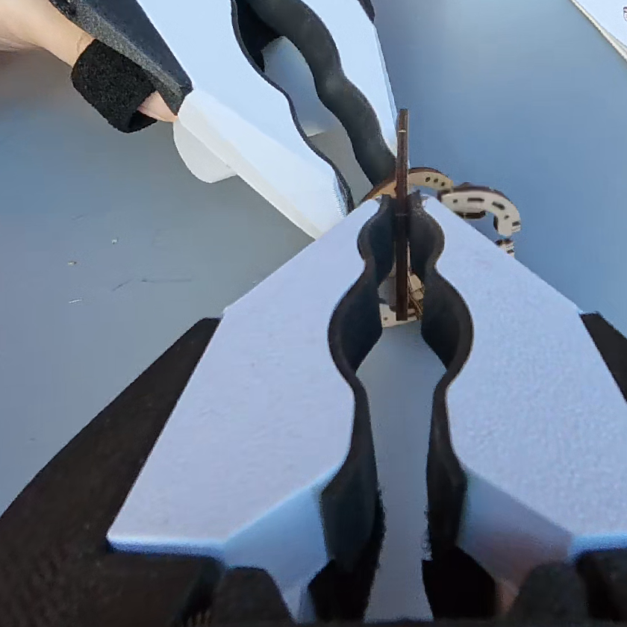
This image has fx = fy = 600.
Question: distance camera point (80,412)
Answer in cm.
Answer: The camera is 21.1 cm from point (80,412).

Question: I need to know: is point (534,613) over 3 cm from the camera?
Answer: yes

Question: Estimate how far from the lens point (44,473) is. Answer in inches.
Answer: The depth is 3.2 in.

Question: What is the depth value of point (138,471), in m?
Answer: 0.078 m or so.

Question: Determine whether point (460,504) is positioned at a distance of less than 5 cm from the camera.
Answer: no

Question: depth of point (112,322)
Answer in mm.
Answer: The depth is 223 mm.

